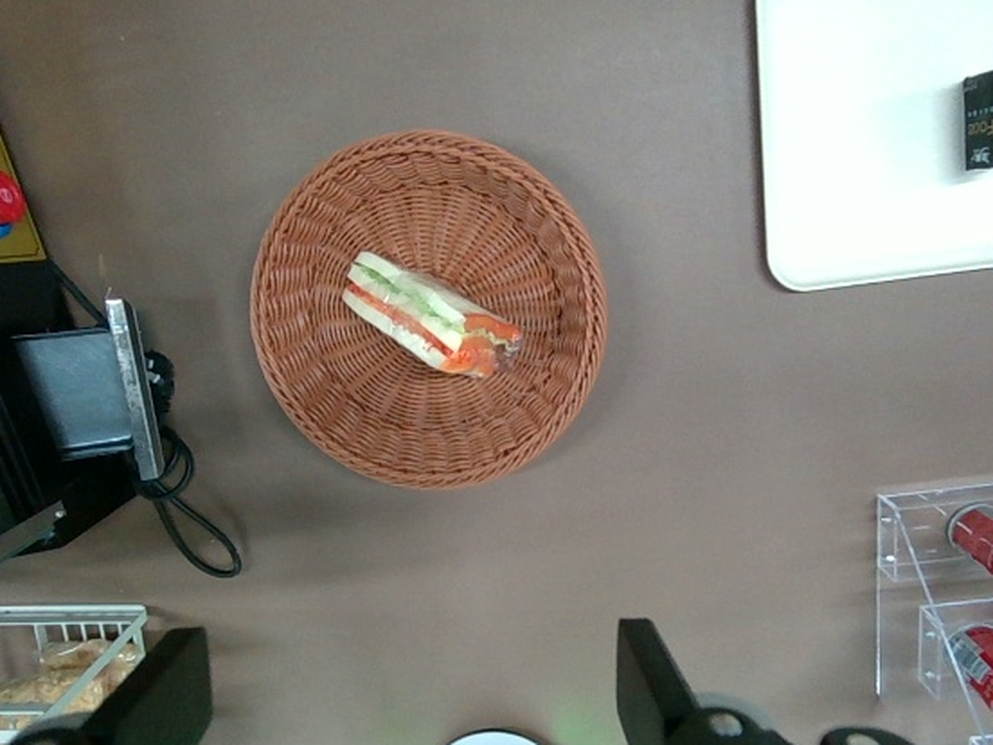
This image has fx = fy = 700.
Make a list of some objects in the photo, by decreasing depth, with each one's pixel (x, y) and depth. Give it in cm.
- packaged bread: [67, 655]; 72.0 cm
- round wicker basket: [468, 213]; 59.0 cm
- wrapped sandwich: [423, 315]; 51.8 cm

